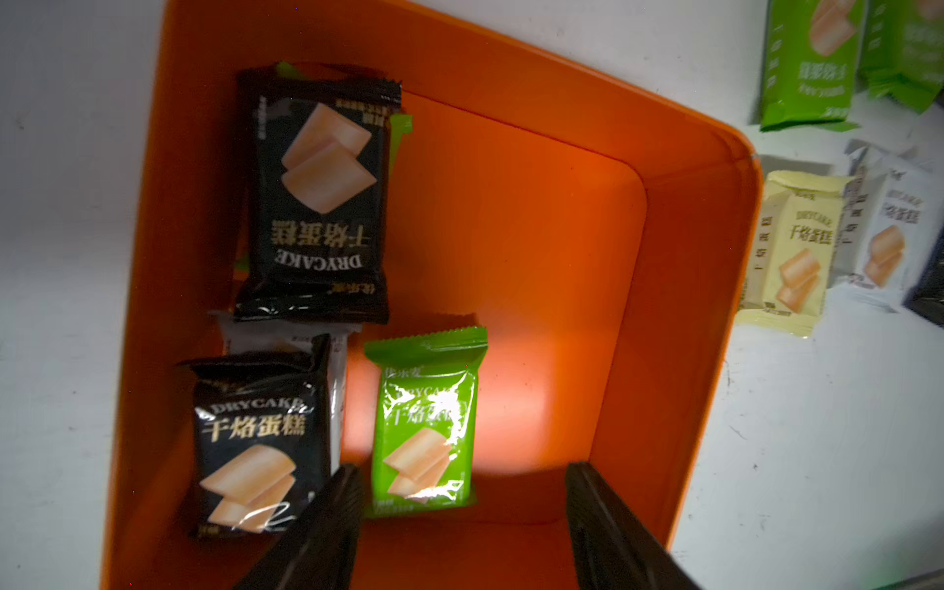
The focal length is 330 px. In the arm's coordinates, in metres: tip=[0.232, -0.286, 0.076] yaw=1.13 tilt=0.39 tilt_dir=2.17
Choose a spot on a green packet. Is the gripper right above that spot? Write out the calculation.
Green packet: at (424, 435)
Spot straight below the gripper: (444, 397)
Gap right in the picture ≈ -0.009 m
Gap up in the picture ≈ -0.015 m
Picture right, in the arm's axes = (cos(yaw), sin(yaw)) = (cos(1.13), sin(1.13)) = (0.427, 0.904)
Picture up, in the arm's axes = (-sin(yaw), cos(yaw)) = (-0.904, 0.427)
Move = gap right · picture right + gap up · picture up = -0.009 · (0.427, 0.904) + (-0.015) · (-0.904, 0.427) = (0.010, -0.015) m
New position = tip + move = (0.232, -0.286) + (0.010, -0.015) = (0.242, -0.301) m
Length of the move = √(0.010² + (-0.015)²) = 0.018 m
Lined up (within 0.02 m)? 0.018 < 0.02, so yes
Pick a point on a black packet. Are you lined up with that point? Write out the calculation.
Black packet: at (316, 224)
Spot straight below the gripper: (444, 397)
Gap right in the picture ≈ -0.045 m
Gap up in the picture ≈ 0.068 m
Picture right, in the arm's axes = (cos(yaw), sin(yaw)) = (cos(1.13), sin(1.13)) = (0.427, 0.904)
Picture up, in the arm's axes = (-sin(yaw), cos(yaw)) = (-0.904, 0.427)
Move = gap right · picture right + gap up · picture up = -0.045 · (0.427, 0.904) + 0.068 · (-0.904, 0.427) = (-0.081, -0.012) m
New position = tip + move = (0.232, -0.286) + (-0.081, -0.012) = (0.151, -0.298) m
Length of the move = √((-0.081)² + (-0.012)²) = 0.082 m
Lined up (within 0.02 m)? 0.082 ≥ 0.02, so no
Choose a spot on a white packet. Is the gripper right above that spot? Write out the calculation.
White packet: at (273, 335)
Spot straight below the gripper: (444, 397)
Gap right in the picture ≈ -0.066 m
Gap up in the picture ≈ 0.030 m
Picture right, in the arm's axes = (cos(yaw), sin(yaw)) = (cos(1.13), sin(1.13)) = (0.427, 0.904)
Picture up, in the arm's axes = (-sin(yaw), cos(yaw)) = (-0.904, 0.427)
Move = gap right · picture right + gap up · picture up = -0.066 · (0.427, 0.904) + 0.030 · (-0.904, 0.427) = (-0.055, -0.047) m
New position = tip + move = (0.232, -0.286) + (-0.055, -0.047) = (0.177, -0.333) m
Length of the move = √((-0.055)² + (-0.047)²) = 0.072 m
Lined up (within 0.02 m)? 0.072 ≥ 0.02, so no
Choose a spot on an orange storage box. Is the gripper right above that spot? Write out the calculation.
Orange storage box: at (572, 207)
Spot straight below the gripper: (444, 397)
Gap right in the picture ≈ 0.066 m
Gap up in the picture ≈ 0.078 m
Picture right, in the arm's axes = (cos(yaw), sin(yaw)) = (cos(1.13), sin(1.13)) = (0.427, 0.904)
Picture up, in the arm's axes = (-sin(yaw), cos(yaw)) = (-0.904, 0.427)
Move = gap right · picture right + gap up · picture up = 0.066 · (0.427, 0.904) + 0.078 · (-0.904, 0.427) = (-0.042, 0.093) m
New position = tip + move = (0.232, -0.286) + (-0.042, 0.093) = (0.190, -0.193) m
Length of the move = √((-0.042)² + 0.093²) = 0.102 m
Lined up (within 0.02 m)? 0.102 ≥ 0.02, so no
